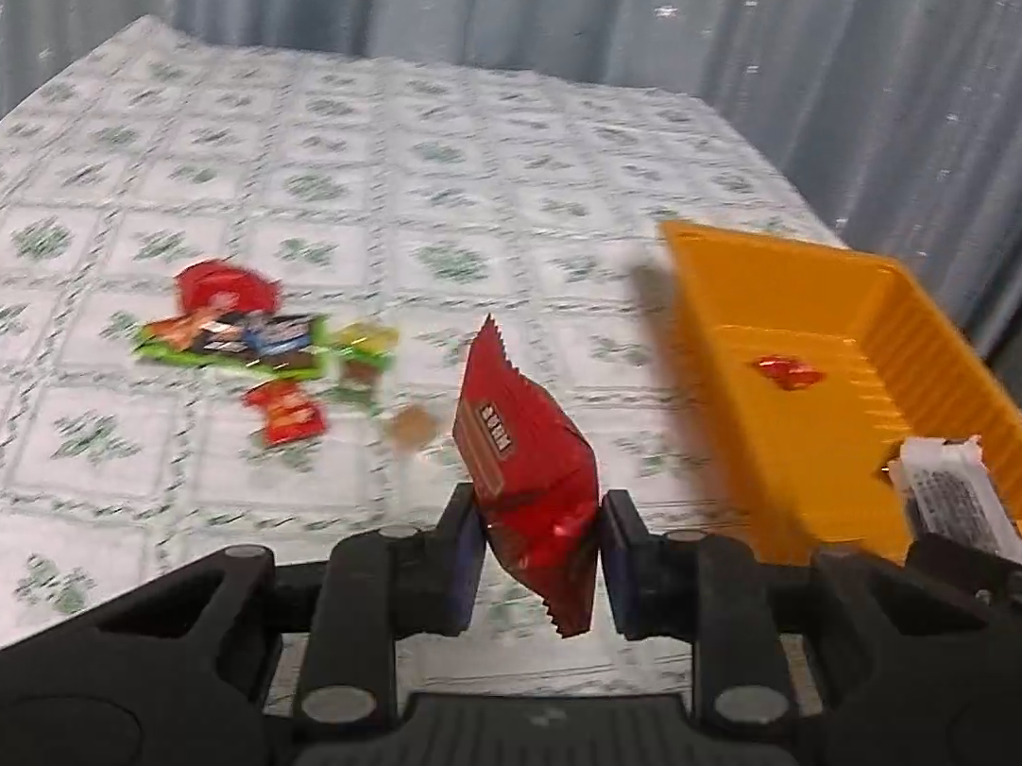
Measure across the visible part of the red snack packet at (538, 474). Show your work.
Actual size ≈ 2.4 cm
Endpoints: (473, 496), (594, 456)
Size in the image = sqrt((594 - 473)^2 + (496 - 456)^2) = 127 px
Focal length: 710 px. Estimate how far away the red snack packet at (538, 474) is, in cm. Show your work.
Distance from the camera = focal length * actual size / size in the image = 710 * 2.4 / 127 = 13.4 cm
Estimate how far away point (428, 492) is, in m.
0.332
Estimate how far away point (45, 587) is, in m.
0.233
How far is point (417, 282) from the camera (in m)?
0.459
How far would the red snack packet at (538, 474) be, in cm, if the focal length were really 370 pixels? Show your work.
Distance from the camera = focal length * actual size / size in the image = 370 * 2.4 / 127 = 7.0 cm
